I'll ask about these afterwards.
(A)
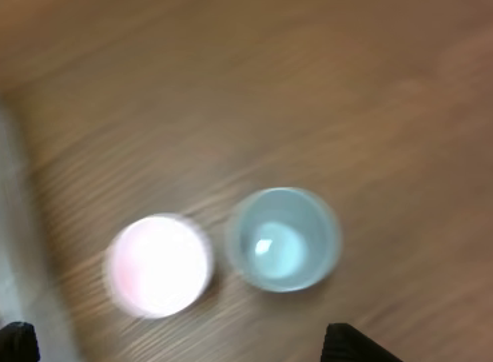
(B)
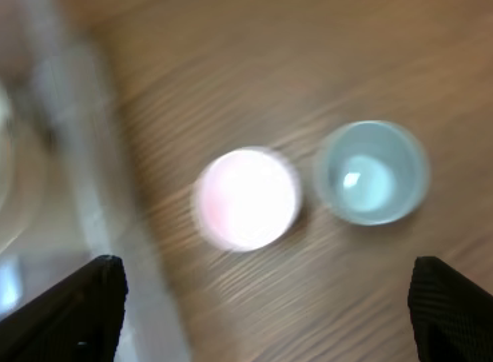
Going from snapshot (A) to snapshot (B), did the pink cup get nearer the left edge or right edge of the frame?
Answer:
Right edge.
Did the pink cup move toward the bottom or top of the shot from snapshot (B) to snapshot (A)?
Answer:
Bottom.
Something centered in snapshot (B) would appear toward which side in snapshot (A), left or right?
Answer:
Left.
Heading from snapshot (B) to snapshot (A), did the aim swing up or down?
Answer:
Up.
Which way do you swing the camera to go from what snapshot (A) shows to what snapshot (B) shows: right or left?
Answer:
Left.
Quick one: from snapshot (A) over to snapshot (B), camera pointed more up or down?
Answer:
Down.
